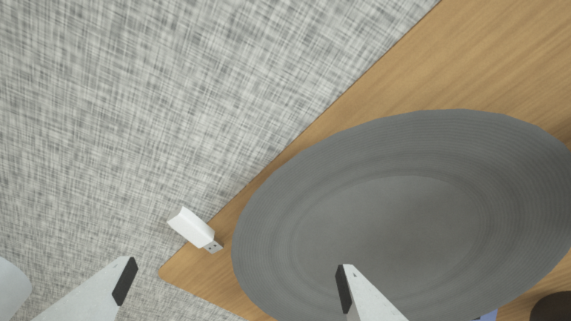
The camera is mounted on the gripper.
1. From the jaws, how far left or right is pixel x=118, y=313? [centimetres] Round it.
Left 14 centimetres.
2. Which one is less far from the gripper tips: the plate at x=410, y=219 or the plug?
The plug.
3. Which direction and how far sideways to align the fingertips with pixel x=420, y=246? [centimetres] Round it.
Right 13 centimetres.
4. Tell me whether the jaws would still fall short of pixel x=5, y=87 once pushed 13 centimetres along their axis.
No.
5. How far left/right must the TCP travel to sit in line with pixel x=5, y=87? [centimetres] Round it.
Left 13 centimetres.
6. Determine if the end effector, advanced 3 centimetres along its pointing direction, would still be short of pixel x=420, y=246.
Yes.
